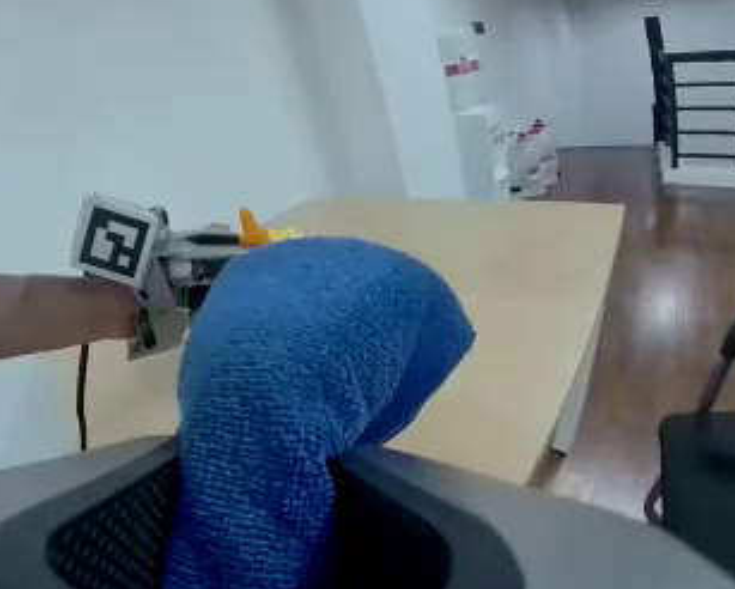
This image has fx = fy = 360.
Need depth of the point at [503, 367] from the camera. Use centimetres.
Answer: 45.3
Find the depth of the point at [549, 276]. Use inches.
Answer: 23.7
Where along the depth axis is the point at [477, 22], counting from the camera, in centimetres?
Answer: 238.0
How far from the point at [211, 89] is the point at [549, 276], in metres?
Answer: 1.051
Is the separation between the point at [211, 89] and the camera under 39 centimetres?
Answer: No.
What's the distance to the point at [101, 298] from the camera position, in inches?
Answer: 11.3
